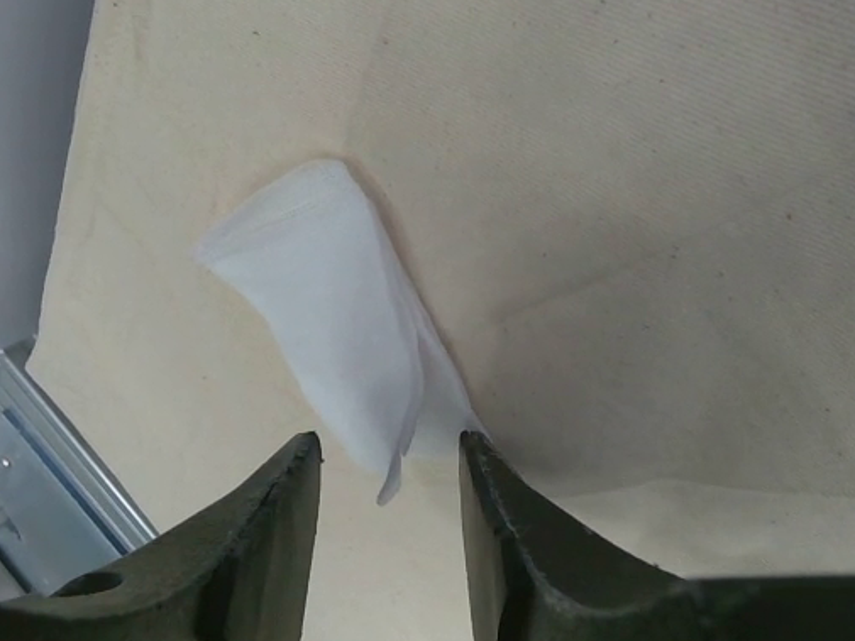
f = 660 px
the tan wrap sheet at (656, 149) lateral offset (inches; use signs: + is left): -1.7
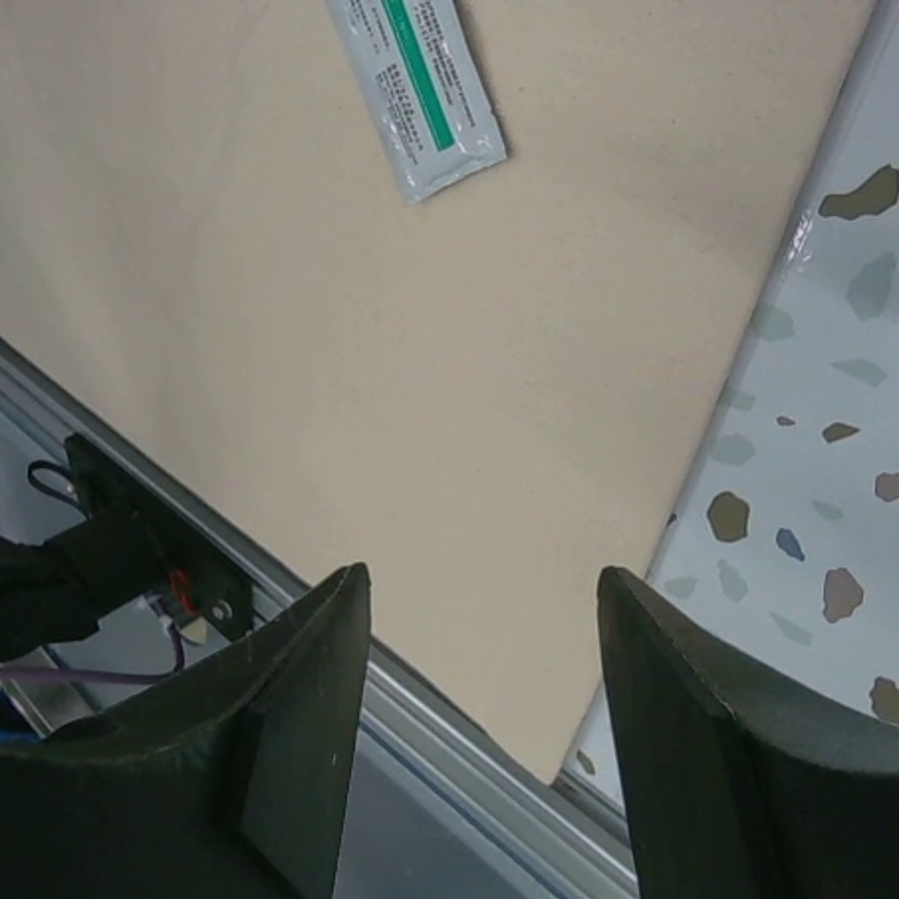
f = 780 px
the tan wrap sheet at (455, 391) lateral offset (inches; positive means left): +0.5
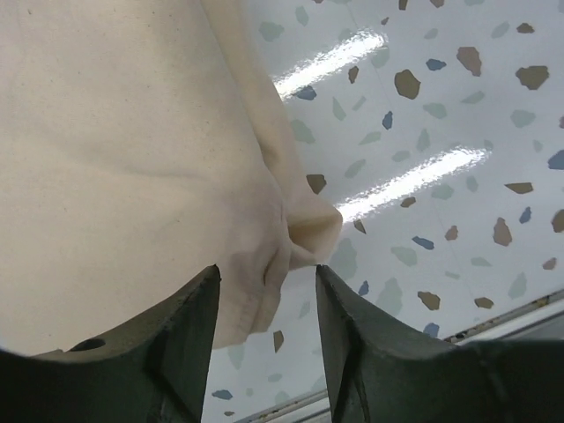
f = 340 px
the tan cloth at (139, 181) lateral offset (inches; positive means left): +2.6
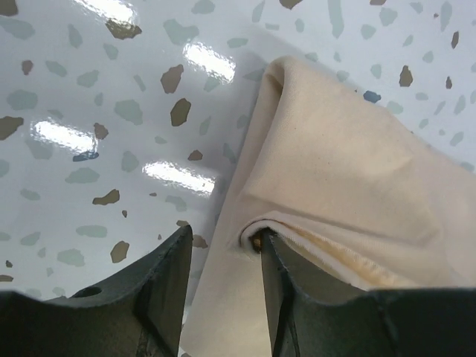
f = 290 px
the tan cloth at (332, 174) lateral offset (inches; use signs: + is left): -3.1
